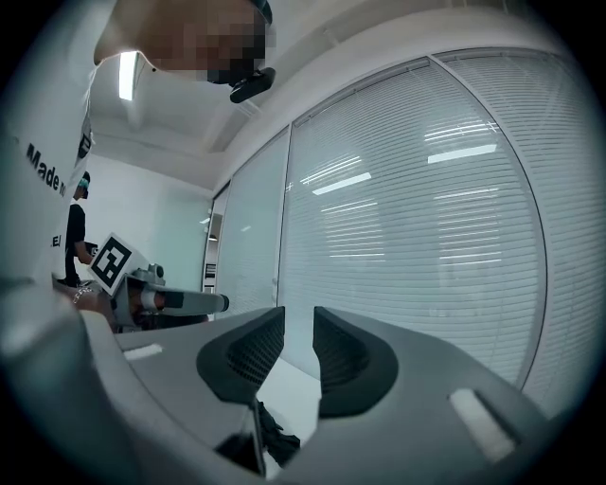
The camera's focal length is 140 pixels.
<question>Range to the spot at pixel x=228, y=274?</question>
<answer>140.9 cm</answer>
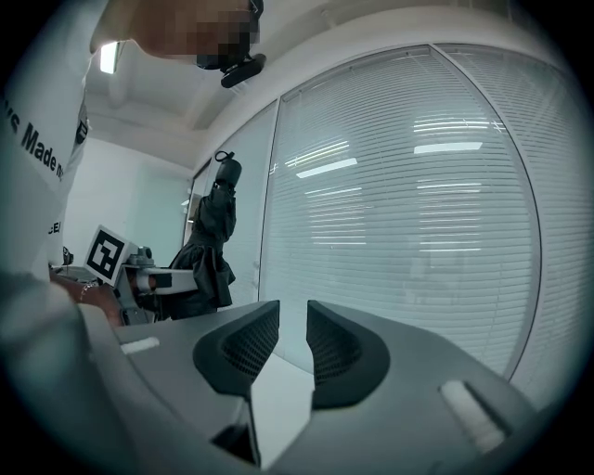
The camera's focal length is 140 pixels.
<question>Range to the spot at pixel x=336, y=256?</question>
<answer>51.0 cm</answer>
